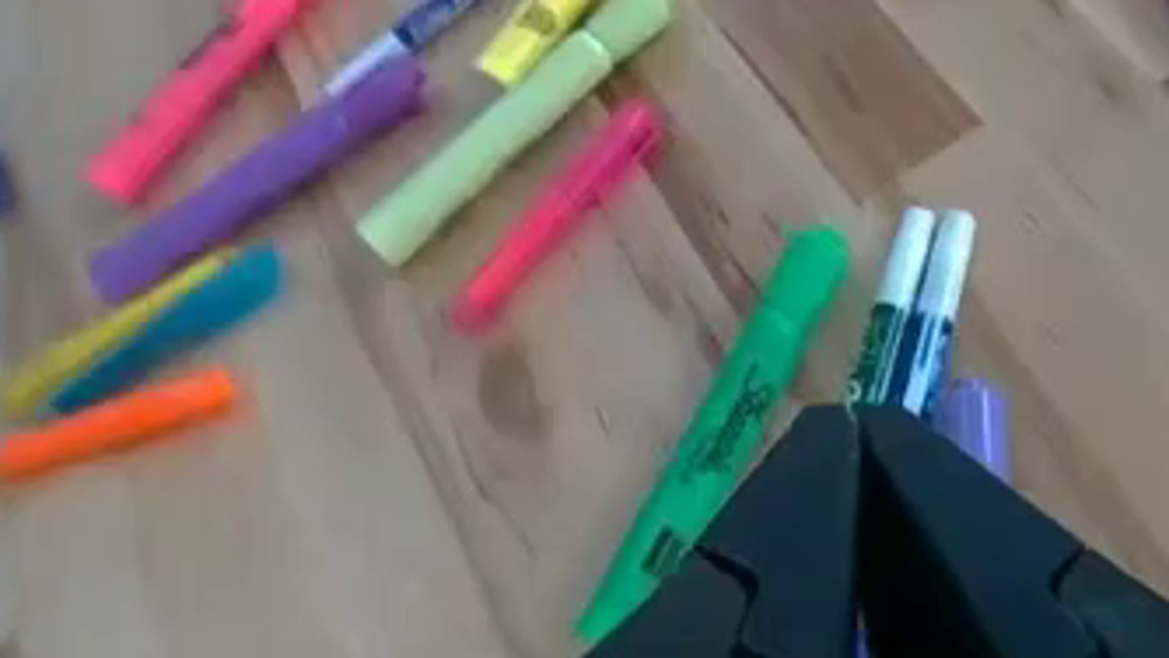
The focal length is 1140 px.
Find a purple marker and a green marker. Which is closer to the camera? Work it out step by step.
Purple marker: at (379, 99), depth ≈ 35.9 cm
Green marker: at (722, 432), depth ≈ 27.7 cm
Depths: 27.7 < 35.9
Closer: green marker
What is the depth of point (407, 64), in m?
0.36
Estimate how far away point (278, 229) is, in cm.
36.3
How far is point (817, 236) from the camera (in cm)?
29.9
